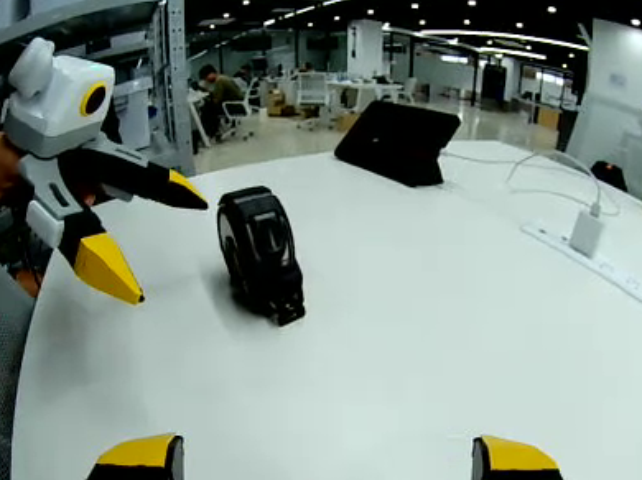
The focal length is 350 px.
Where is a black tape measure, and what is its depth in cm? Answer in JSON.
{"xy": [255, 240], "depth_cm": 24.9}
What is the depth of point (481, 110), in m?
4.515
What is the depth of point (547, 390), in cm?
20.0
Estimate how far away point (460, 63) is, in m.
4.819
